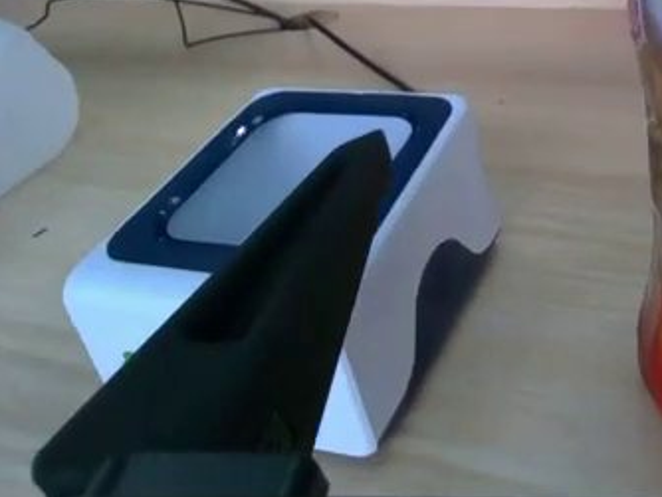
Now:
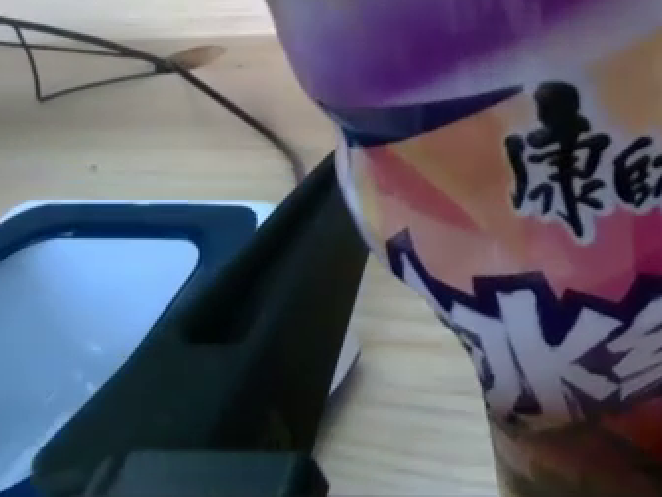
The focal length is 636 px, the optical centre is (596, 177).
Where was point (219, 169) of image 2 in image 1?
hidden
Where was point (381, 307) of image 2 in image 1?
[511, 206]
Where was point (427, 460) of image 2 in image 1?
[557, 307]
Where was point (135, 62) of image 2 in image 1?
[263, 19]
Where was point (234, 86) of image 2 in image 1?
[355, 42]
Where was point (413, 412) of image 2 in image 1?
[542, 277]
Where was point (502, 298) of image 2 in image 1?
out of view
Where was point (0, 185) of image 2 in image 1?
[169, 107]
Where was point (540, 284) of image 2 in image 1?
out of view
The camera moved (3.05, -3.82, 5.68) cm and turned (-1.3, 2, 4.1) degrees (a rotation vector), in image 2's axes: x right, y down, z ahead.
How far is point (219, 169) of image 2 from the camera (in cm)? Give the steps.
Same point in image 1: hidden, so can't triangulate
Estimated depth ≈ 33.7 cm
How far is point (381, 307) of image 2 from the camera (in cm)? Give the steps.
Same point in image 1: (511, 206)
Lens distortion: small
With the camera's turn undone = (511, 206) rotated by (1.3, -2, -4.1) degrees = (490, 199)
Parallax in x = 490 − 381 = 109 px
Pixels from centre = 490 − 596 = -106 px
Depth = (focal length × move right − pixels from centre × move ahead) ÷ parallax = (636 × 3.05 − (-106) × 5.68) ÷ 109 = (1939.8 − (-602.08)) ÷ 109 = 2541.88 ÷ 109 = 23.3 cm
